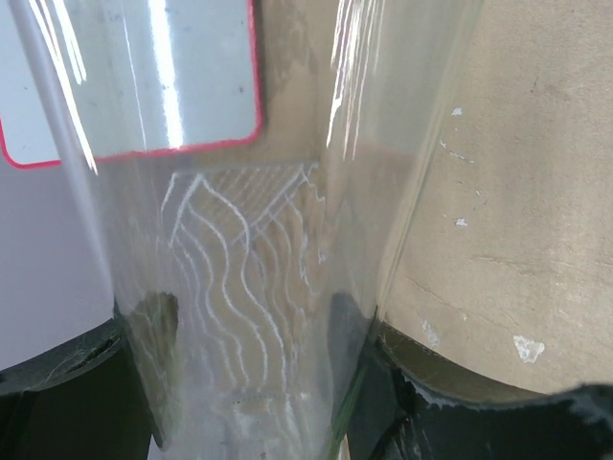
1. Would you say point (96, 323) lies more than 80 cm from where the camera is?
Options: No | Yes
No
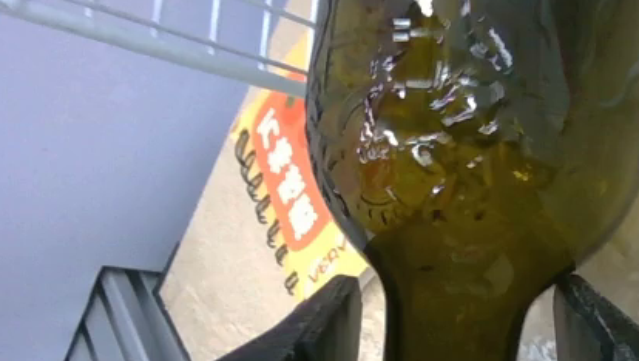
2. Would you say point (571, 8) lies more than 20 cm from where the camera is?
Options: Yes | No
No
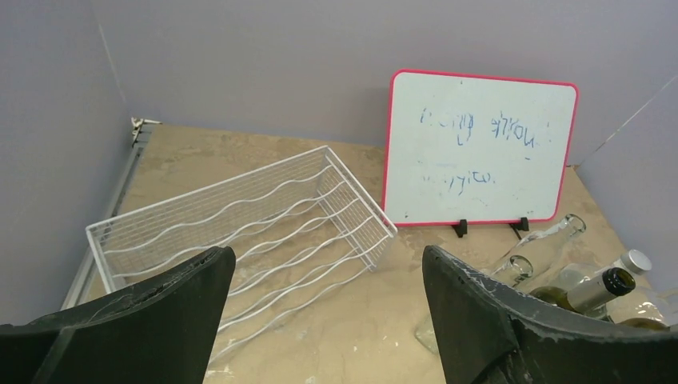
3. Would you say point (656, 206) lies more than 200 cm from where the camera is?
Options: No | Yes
No
